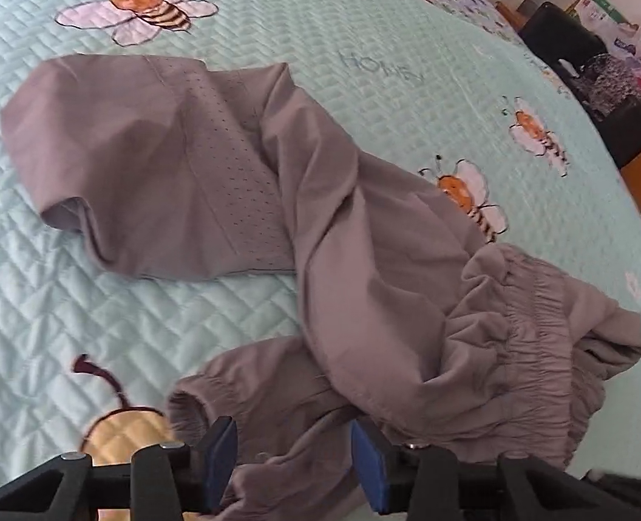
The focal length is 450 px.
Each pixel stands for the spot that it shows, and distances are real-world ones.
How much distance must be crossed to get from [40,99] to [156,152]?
0.083 meters

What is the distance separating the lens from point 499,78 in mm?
682

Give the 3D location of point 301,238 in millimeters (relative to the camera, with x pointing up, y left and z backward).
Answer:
(12, 10, -259)

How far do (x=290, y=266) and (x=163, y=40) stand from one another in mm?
265

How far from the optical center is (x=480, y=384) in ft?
0.649

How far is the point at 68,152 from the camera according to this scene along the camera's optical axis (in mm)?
198

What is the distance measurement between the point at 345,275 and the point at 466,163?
292 mm

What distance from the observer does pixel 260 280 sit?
26.5 centimetres

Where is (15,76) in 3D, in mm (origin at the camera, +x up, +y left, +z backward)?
(155, 235, -278)

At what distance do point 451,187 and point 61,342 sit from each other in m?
0.347

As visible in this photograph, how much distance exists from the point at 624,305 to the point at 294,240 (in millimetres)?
444

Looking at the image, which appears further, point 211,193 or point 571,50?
point 571,50

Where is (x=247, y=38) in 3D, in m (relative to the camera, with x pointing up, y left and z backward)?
(0.229, 0.070, -0.422)

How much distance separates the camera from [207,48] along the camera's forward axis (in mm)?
385

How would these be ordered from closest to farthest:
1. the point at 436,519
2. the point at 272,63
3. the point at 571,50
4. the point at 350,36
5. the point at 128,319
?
the point at 436,519 < the point at 128,319 < the point at 272,63 < the point at 350,36 < the point at 571,50

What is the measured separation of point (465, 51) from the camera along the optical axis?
682 millimetres

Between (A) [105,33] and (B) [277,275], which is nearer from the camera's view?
(B) [277,275]

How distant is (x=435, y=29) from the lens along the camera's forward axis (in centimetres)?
68.4

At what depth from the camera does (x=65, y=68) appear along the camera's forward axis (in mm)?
254

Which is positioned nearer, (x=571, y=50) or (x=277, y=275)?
(x=277, y=275)

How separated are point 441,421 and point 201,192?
18.9 cm

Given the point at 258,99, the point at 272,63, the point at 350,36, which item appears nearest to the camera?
the point at 258,99

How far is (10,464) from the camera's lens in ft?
0.503
